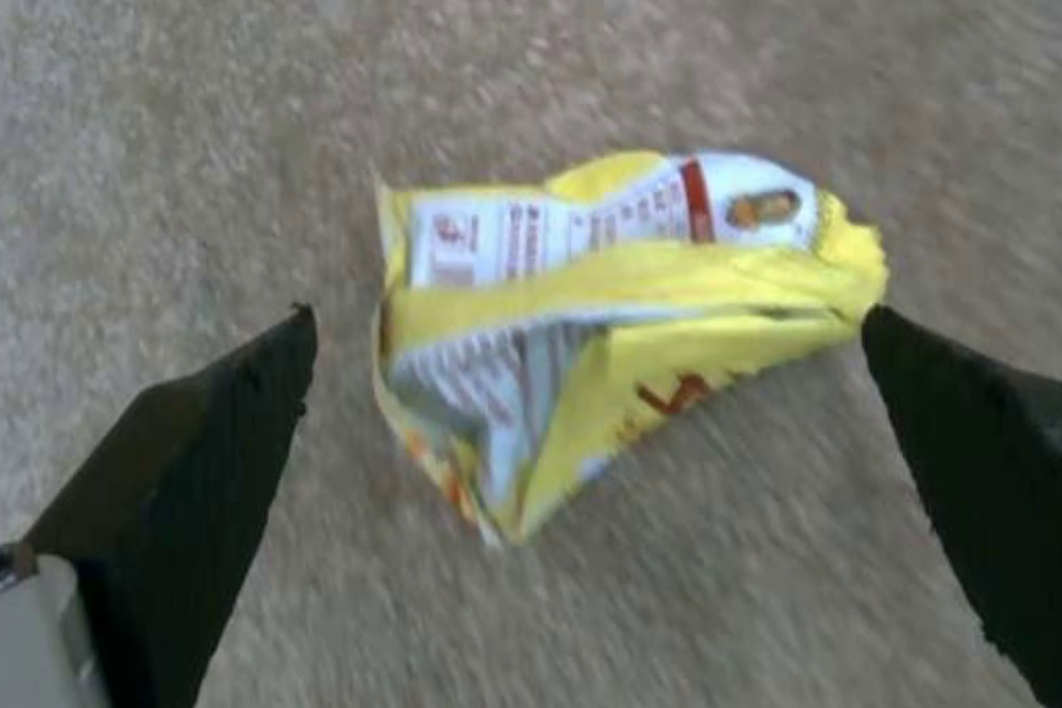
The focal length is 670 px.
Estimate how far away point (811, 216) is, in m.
0.14
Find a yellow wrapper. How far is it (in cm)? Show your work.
Location: (553, 317)
Edges: (382, 407), (775, 164)
Size in the image = √((775 − 382)² + (407 − 164)²) = 462 px
Actual size ≈ 9.1 cm
Distance from the camera = focal length × actual size / size in the image = 670 × 9.1 / 462 = 13.2 cm
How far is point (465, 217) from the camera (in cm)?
15.2
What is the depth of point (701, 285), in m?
0.13
